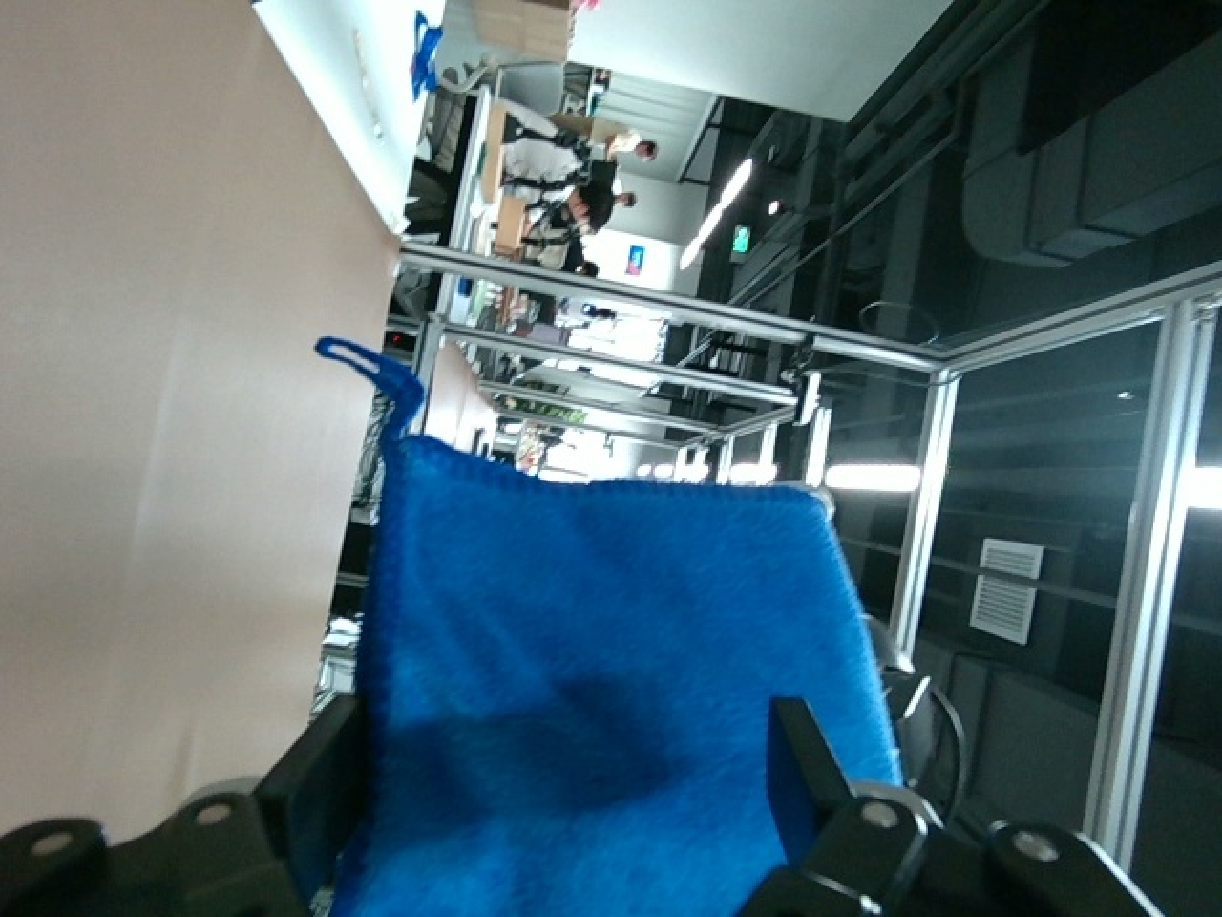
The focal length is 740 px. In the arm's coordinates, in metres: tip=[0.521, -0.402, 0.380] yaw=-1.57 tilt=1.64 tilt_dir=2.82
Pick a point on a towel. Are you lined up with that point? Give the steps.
Towel: at (579, 648)
Going straight down, the gripper lands at: (570, 746)
Gap right in the picture ≈ 0.023 m
Gap up in the picture ≈ -0.006 m (measured in the arm's xy plane; from this camera angle, the point appears above the landing spot)
Picture right, in the arm's axes = (cos(yaw), sin(yaw)) = (cos(-1.57), sin(-1.57)) = (0.001, -1.000)
Picture up, in the arm's axes = (-sin(yaw), cos(yaw)) = (1.000, 0.001)
Move = gap right * picture right + gap up * picture up = 0.023 * (0.001, -1.000) + (-0.006) * (1.000, 0.001) = (-0.006, -0.023) m
Target = tip + move = (0.521, -0.402) + (-0.006, -0.023) = (0.515, -0.425) m
Distance to move = sqrt((-0.006)^2 + (-0.023)^2) = 0.024 m
Lined up (within 0.02 m)? 0.024 >= 0.02, so no
